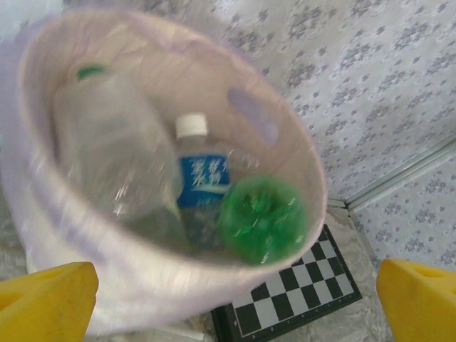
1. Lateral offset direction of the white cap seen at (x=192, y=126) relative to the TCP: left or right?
left
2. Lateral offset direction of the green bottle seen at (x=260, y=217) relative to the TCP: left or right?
right
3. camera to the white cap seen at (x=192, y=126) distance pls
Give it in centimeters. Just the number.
28.0
